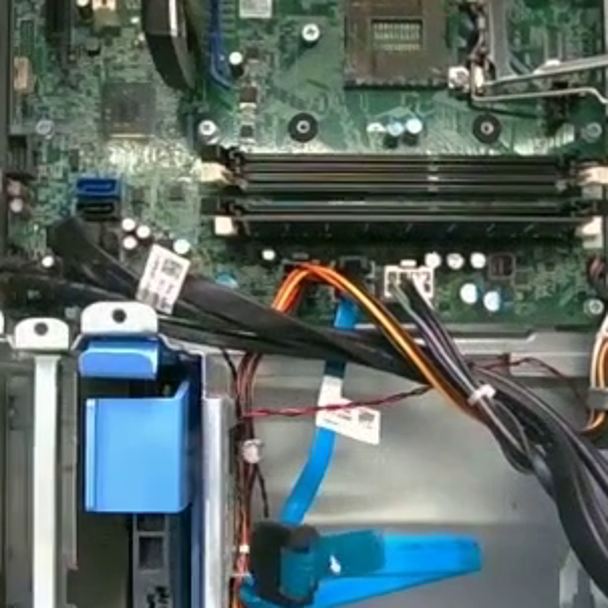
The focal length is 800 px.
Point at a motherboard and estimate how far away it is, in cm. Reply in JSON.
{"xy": [244, 95], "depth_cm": 32.5}
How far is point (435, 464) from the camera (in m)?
0.342
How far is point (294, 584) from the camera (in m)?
0.236
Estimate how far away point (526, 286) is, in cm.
32.6
